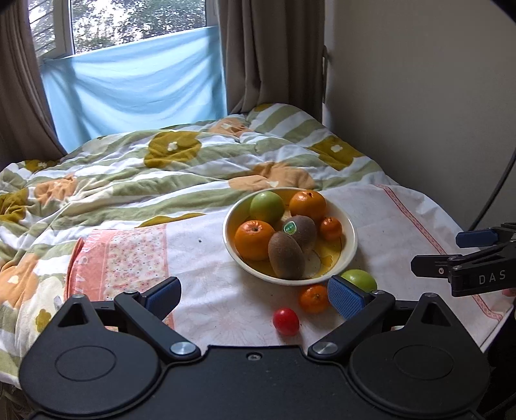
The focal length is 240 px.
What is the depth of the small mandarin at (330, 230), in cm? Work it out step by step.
Actual size ~ 3.9 cm
Endpoints: (329, 216), (332, 242)
Apparent size = sqrt((332 - 329)**2 + (242 - 216)**2) = 26 px
Distance from the camera = focal length * actual size / apparent size = 240 * 3.9 / 26 = 36.0 cm
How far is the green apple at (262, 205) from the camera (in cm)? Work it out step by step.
Actual size ~ 5.4 cm
Endpoints: (251, 202), (283, 212)
Apparent size = sqrt((283 - 251)**2 + (212 - 202)**2) = 34 px
Distance from the camera = focal length * actual size / apparent size = 240 * 5.4 / 34 = 38.1 cm
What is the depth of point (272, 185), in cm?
79.9
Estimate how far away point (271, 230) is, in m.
0.331
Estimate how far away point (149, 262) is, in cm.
35.0
